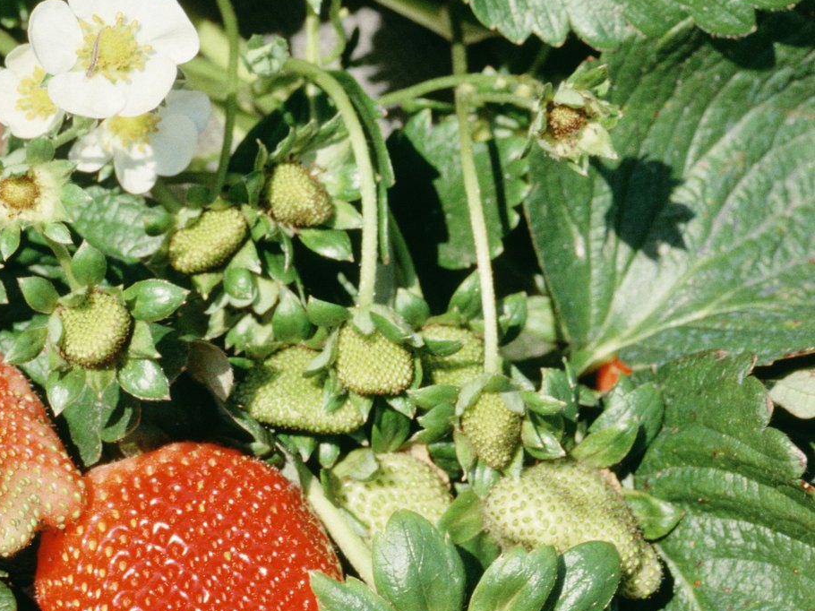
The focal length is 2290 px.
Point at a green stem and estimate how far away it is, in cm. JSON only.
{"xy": [476, 202], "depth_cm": 38.1}
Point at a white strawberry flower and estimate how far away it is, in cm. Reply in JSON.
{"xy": [111, 42], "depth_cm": 37.4}
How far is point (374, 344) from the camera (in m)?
0.362
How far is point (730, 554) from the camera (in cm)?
37.2
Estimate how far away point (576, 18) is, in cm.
38.7
